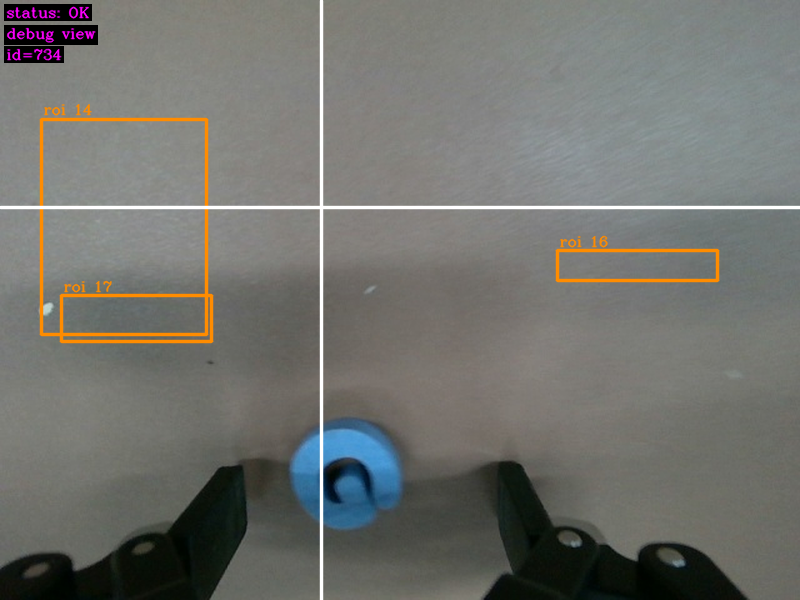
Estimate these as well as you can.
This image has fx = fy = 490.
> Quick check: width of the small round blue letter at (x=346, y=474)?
approx. 1.3 in
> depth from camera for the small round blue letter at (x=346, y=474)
approx. 5.6 in
